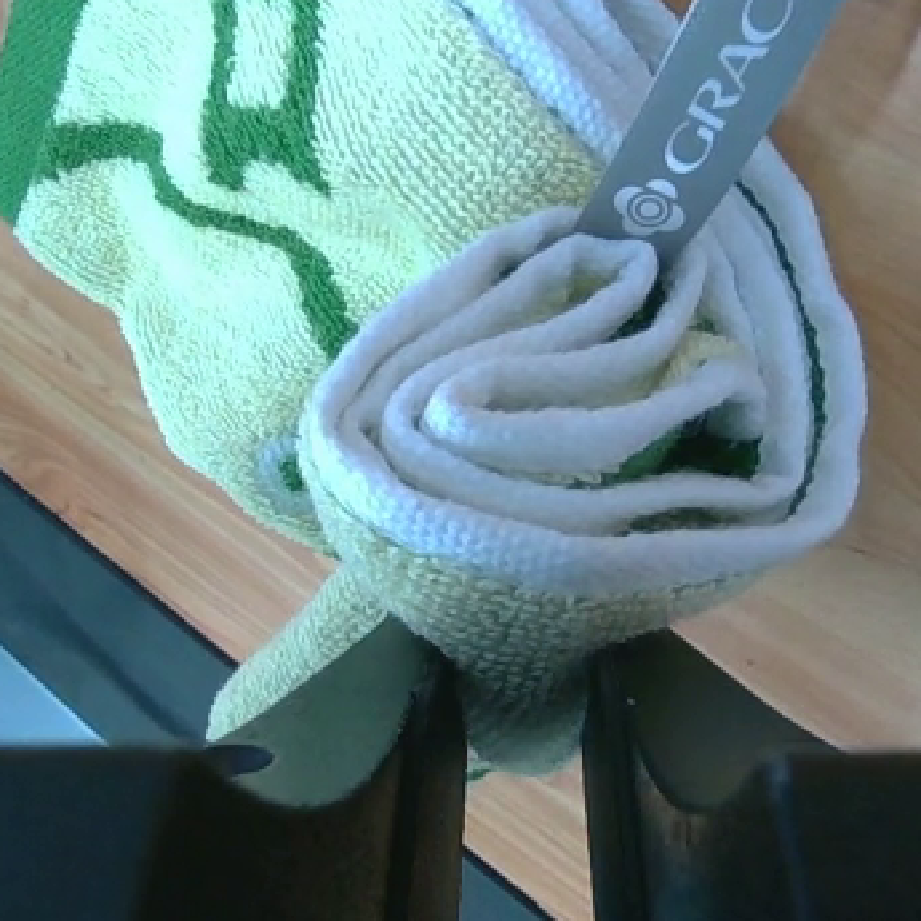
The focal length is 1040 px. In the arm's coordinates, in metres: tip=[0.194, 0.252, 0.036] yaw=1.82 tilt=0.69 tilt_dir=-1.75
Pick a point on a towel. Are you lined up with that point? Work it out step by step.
Towel: at (324, 62)
Spot straight below the gripper: (618, 486)
Gap right in the picture ≈ -0.036 m
Gap up in the picture ≈ 0.065 m
Picture right, in the arm's axes = (cos(yaw), sin(yaw)) = (cos(1.82), sin(1.82)) = (-0.247, 0.969)
Picture up, in the arm's axes = (-sin(yaw), cos(yaw)) = (-0.969, -0.247)
Move = gap right × picture right + gap up × picture up = -0.036 × (-0.247, 0.969) + 0.065 × (-0.969, -0.247) = (-0.054, -0.051) m
New position = tip + move = (0.194, 0.252) + (-0.054, -0.051) = (0.140, 0.201) m
Distance to move = √((-0.054)² + (-0.051)²) = 0.074 m
Lined up (within 0.02 m)? 0.074 ≥ 0.02, so no
